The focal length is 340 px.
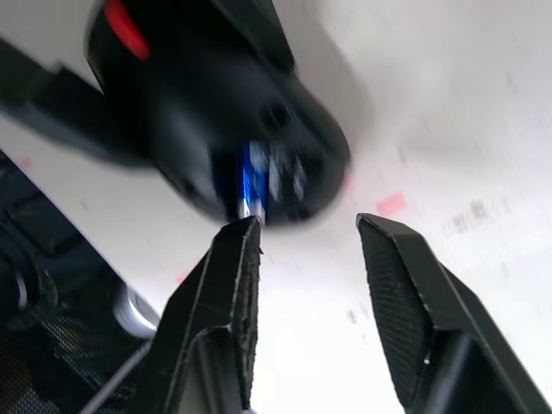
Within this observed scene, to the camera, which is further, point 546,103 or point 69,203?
point 69,203

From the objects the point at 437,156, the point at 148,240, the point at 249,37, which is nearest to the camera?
the point at 249,37

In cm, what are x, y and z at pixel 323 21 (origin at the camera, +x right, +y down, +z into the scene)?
(1.6, -5.9, 10.9)

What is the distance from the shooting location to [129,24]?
9.8cm

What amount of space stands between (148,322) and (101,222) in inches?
7.94

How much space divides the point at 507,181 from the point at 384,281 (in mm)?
72

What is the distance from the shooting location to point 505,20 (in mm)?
98

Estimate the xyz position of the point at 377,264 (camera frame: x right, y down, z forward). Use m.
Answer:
(0.026, 0.016, 0.084)

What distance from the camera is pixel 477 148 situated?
0.12 m

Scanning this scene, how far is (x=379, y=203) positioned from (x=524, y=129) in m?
0.05

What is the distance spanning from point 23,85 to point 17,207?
23.6 cm

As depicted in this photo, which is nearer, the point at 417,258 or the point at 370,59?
the point at 417,258

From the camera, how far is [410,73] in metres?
0.11

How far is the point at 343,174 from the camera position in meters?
0.12

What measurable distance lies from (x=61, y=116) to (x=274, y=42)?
72 mm

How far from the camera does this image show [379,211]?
132 millimetres

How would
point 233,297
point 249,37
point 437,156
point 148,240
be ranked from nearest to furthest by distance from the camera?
point 233,297, point 249,37, point 437,156, point 148,240

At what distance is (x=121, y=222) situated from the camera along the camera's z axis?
0.17m

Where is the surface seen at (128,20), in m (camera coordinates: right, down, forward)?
(-0.043, -0.054, 0.099)

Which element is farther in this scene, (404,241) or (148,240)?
(148,240)

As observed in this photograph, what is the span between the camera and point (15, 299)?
0.28 metres

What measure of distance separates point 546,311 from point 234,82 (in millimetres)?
149

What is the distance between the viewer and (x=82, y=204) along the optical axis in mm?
166
